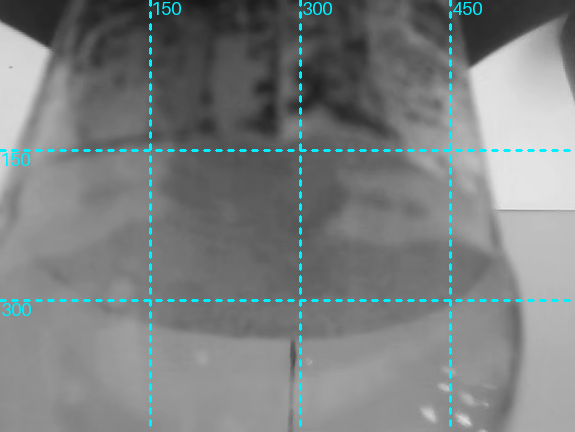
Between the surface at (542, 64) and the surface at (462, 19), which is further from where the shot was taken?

surface at (542, 64)

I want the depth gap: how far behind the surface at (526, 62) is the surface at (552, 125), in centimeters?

3.4

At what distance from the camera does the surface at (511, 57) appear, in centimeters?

20.3

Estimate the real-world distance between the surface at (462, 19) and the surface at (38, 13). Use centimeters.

6.2

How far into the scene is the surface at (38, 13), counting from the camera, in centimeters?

6.4

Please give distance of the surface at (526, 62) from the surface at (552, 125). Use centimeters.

5.2

